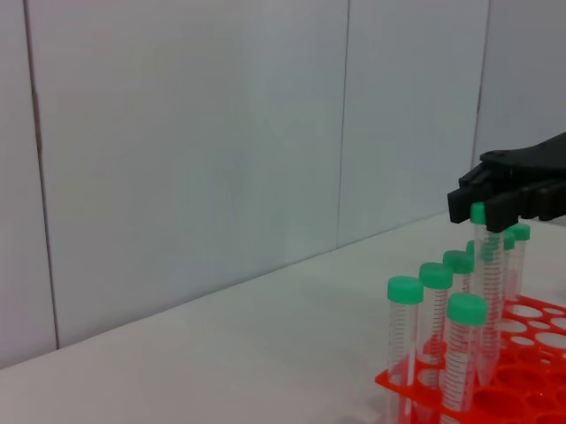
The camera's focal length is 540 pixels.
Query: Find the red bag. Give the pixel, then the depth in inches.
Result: no red bag visible
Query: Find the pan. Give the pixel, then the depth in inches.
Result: pan not visible
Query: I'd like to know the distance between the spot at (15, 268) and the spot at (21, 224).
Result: 1.5 inches
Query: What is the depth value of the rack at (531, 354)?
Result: 14.8 inches
